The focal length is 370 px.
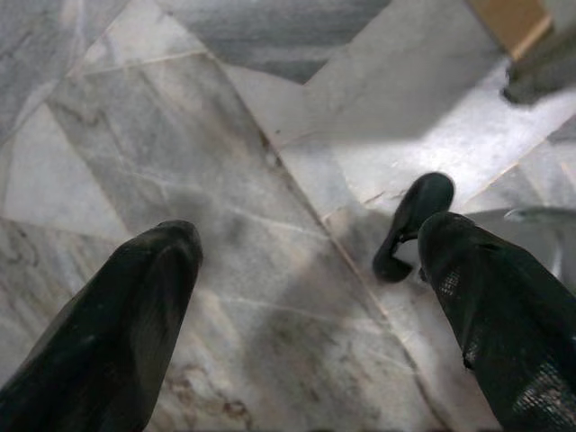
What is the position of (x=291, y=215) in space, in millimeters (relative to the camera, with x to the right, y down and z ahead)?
(4, 1, 633)

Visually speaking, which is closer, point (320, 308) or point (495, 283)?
point (495, 283)

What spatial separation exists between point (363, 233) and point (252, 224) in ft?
0.625

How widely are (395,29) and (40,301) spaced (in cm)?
83.4

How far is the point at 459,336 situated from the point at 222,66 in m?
0.631

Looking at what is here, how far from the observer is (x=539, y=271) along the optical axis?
6.8 cm

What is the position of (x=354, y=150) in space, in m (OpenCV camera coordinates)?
(0.107, -0.106, 0.605)

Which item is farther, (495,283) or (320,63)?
(320,63)

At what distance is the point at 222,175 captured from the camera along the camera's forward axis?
0.646 m

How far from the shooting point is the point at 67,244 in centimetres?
71.8

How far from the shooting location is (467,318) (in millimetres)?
78

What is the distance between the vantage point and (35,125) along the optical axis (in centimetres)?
70.5

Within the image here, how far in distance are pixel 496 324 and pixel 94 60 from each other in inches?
30.60

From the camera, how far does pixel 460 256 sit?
8.2cm

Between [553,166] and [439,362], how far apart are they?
360mm

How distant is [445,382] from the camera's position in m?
0.611

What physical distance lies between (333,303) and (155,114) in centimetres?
45.8

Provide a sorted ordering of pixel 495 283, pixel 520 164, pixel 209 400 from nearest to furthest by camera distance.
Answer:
pixel 495 283 → pixel 520 164 → pixel 209 400

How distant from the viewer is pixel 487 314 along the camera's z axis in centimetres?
7.1

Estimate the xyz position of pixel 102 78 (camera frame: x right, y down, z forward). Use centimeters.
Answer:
(-33.9, -24.8, 66.9)

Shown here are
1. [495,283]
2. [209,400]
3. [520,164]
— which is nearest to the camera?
[495,283]

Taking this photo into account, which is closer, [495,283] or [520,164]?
[495,283]

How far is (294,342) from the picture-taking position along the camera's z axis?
0.652 metres
